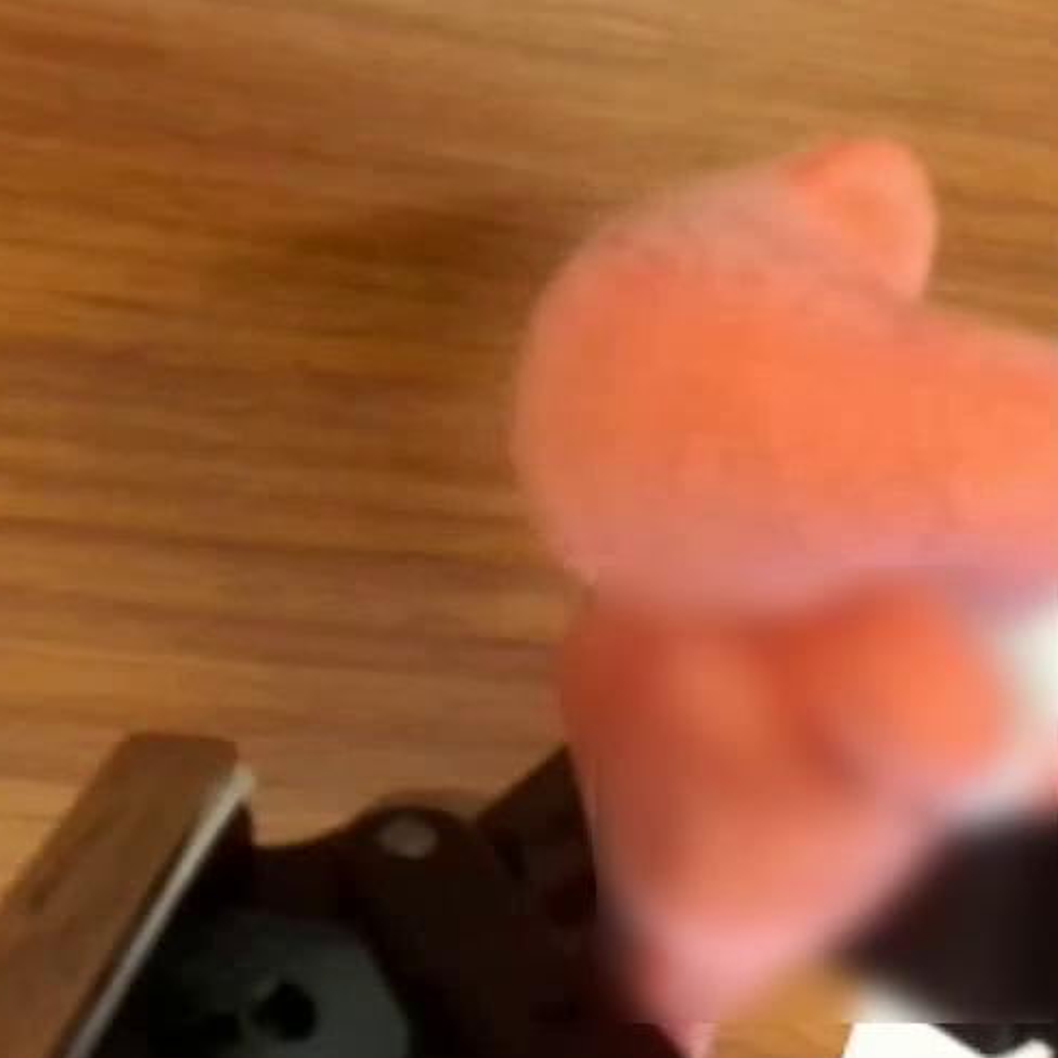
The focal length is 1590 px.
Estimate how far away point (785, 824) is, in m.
0.124
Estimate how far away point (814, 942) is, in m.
0.125
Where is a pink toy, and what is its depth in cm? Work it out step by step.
Position in the image: (824, 462)
Edges: (754, 169), (914, 873)
Span in the image = √((914 − 754)² + (873 − 169)²) = 722 px
Actual span ≈ 6.1 cm
Distance = focal length × actual span ÷ span in the image = 1590 × 6.1 ÷ 722 = 13.4 cm
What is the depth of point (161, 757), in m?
0.133
